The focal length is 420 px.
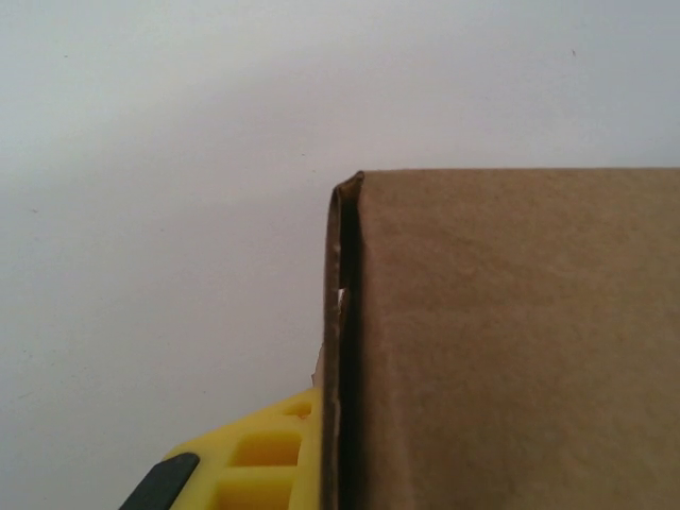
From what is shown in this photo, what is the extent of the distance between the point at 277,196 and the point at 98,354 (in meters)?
0.09

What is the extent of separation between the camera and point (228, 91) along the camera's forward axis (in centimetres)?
21.0

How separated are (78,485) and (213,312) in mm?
63

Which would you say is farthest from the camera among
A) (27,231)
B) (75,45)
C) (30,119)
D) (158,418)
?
(75,45)

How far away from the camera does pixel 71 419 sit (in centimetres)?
12.9

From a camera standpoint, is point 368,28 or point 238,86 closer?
point 238,86

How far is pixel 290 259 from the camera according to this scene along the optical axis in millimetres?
166

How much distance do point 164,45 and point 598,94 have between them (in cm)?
24.9

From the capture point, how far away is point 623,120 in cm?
23.4

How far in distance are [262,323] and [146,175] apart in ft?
0.28

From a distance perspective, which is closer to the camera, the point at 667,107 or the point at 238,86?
the point at 238,86

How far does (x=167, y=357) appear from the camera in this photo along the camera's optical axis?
14.1 cm

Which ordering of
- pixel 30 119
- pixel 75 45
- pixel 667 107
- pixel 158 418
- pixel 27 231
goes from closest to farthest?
pixel 158 418 → pixel 27 231 → pixel 30 119 → pixel 75 45 → pixel 667 107

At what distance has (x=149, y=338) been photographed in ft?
0.47

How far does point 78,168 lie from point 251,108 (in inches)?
3.23

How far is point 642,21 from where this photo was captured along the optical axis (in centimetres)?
29.1

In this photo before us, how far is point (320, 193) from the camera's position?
18.4 cm

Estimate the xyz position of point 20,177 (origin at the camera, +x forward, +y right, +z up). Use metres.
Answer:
(0.171, -0.131, 0.032)

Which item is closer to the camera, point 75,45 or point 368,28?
point 75,45

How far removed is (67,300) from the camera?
147mm

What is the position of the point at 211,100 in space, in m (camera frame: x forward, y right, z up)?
(0.205, -0.062, 0.077)

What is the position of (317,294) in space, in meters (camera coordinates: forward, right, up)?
(0.159, -0.007, -0.015)

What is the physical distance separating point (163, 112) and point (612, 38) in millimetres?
289
